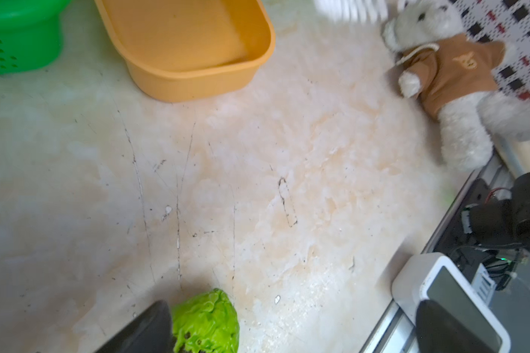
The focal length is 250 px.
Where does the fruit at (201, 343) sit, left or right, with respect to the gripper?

The fruit at (201, 343)? left.

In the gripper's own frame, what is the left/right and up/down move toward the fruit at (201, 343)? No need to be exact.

It's 3in left and 4in down in the gripper's frame.

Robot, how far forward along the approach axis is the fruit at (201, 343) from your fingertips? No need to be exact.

2in along the approach axis.

